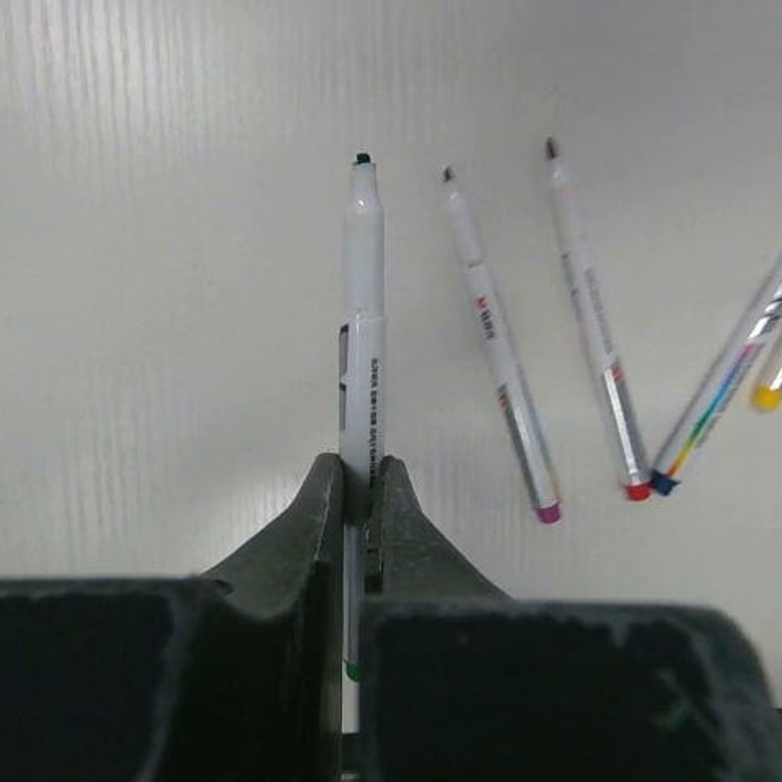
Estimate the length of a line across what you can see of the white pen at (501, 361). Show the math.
Real size ≈ 13.3 cm
Edge pixels: (443, 173), (552, 521)
Size in pixels = √((552 - 443)² + (521 - 173)²) = 365 px
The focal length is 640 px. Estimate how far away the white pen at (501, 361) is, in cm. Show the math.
Distance = focal length × real size / size in pixels = 640 × 13.3 / 365 = 23.3 cm
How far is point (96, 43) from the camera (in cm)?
19.7
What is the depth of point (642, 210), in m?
0.22
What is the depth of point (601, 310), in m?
0.23
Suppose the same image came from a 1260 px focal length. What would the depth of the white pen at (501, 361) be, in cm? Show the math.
Distance = focal length × real size / size in pixels = 1260 × 13.3 / 365 = 45.9 cm
